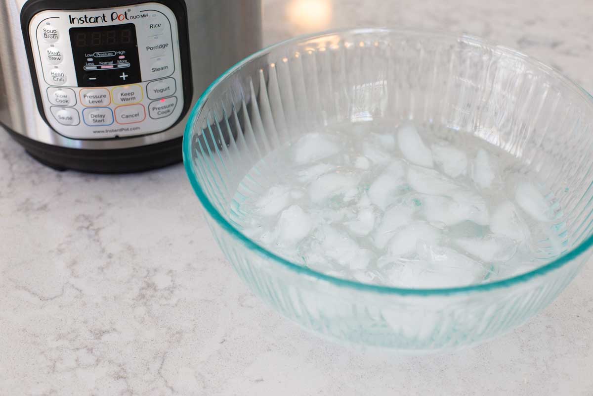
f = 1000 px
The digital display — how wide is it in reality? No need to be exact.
About 5 cm

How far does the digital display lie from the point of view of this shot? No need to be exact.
About 79 cm

